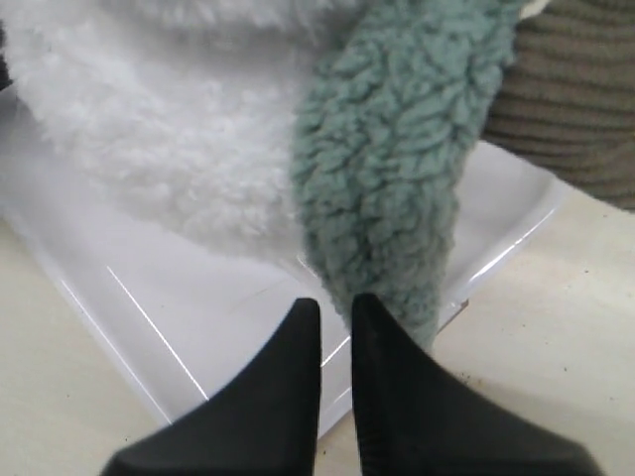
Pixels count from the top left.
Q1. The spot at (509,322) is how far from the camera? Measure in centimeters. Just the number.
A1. 20.1

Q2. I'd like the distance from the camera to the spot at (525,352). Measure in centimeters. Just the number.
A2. 19.8

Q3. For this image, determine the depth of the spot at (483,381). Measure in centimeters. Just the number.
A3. 19.9

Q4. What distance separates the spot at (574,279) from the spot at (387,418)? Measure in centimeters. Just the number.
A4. 16.3

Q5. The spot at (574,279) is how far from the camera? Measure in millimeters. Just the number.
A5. 199

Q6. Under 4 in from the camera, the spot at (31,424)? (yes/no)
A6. no

